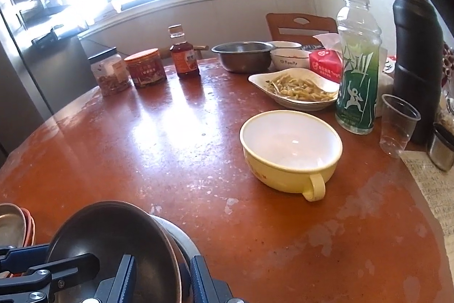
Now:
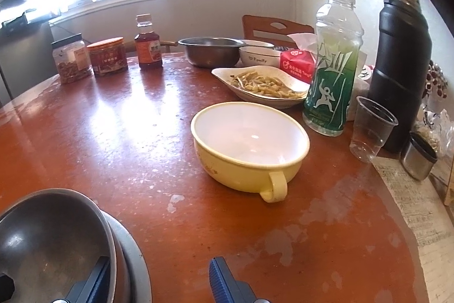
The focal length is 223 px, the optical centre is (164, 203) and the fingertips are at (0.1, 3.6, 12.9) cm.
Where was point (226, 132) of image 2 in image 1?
[270, 139]
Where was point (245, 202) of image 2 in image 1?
[290, 202]
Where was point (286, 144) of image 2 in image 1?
[323, 148]
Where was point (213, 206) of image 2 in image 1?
[263, 206]
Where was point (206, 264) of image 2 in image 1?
[260, 257]
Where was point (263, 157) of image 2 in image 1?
[303, 161]
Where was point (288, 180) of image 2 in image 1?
[325, 180]
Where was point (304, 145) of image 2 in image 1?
[338, 148]
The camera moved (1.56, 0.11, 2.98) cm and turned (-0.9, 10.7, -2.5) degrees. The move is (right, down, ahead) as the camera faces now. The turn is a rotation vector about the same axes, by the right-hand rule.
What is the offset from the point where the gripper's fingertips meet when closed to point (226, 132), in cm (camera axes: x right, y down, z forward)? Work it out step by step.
Match in image 1: (270, 139)
Lens distortion: too large to triangulate
Depth by eye ≈ 22.4 cm
Right of the camera ≈ 6.6 cm
Down from the camera ≈ -7.6 cm
From the fingertips = (right, down, depth) - fingertips = (6.6, -7.6, 22.4) - (0.1, 3.6, 12.9) = (6.5, -11.2, 9.5) cm
Would the fingertips close on that exact spot? no
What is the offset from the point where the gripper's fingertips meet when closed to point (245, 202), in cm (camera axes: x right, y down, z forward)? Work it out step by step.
Match in image 1: (290, 202)
Lens distortion: too large to triangulate
Depth by eye ≈ 19.1 cm
Right of the camera ≈ 7.2 cm
Down from the camera ≈ -0.1 cm
From the fingertips = (right, down, depth) - fingertips = (7.2, -0.1, 19.1) - (0.1, 3.6, 12.9) = (7.1, -3.7, 6.2) cm
Would the fingertips close on that exact spot? no
